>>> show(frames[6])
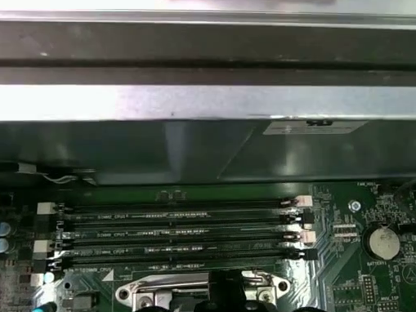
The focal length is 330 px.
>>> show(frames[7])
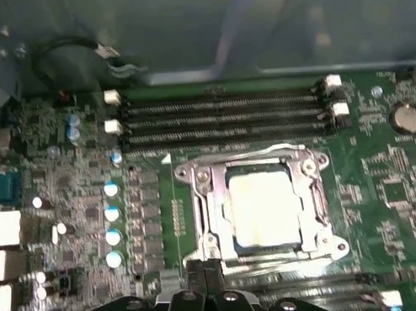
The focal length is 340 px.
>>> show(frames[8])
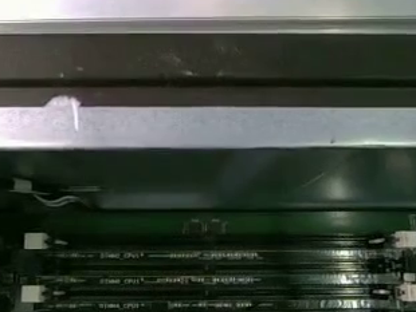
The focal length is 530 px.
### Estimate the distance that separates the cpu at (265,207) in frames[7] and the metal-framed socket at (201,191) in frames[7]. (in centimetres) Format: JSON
{"result_cm": 4.0}

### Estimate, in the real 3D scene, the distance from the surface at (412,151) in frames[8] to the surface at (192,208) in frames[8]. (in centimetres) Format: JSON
{"result_cm": 14.3}

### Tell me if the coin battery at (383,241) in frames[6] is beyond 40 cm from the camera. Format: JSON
{"result": false}

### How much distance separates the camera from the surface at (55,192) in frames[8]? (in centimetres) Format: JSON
{"result_cm": 20.0}

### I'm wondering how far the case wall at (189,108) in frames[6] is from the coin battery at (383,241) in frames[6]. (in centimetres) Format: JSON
{"result_cm": 19.4}

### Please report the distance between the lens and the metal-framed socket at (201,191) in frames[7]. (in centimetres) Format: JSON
{"result_cm": 21.2}

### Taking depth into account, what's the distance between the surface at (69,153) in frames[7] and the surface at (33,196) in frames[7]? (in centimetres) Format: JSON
{"result_cm": 3.5}

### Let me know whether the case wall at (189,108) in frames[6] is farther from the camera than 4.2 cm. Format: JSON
{"result": true}

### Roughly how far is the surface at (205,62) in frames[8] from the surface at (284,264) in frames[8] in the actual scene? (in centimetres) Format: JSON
{"result_cm": 16.0}

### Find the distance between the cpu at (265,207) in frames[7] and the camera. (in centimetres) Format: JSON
{"result_cm": 21.0}

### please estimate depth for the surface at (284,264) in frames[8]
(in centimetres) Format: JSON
{"result_cm": 22.9}

